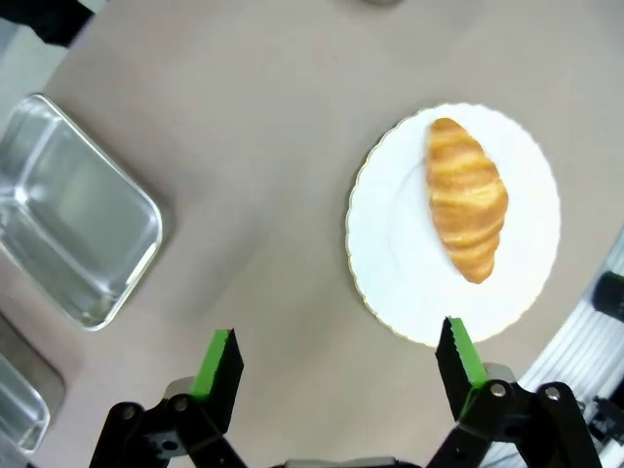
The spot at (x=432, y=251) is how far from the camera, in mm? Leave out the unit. 301
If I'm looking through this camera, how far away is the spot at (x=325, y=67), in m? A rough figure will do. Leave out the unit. 0.28
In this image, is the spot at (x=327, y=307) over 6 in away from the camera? Yes
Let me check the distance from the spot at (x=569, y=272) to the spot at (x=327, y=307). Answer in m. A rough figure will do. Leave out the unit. 0.29
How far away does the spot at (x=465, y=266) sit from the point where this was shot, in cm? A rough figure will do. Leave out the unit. 29
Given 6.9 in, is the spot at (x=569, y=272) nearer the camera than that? No
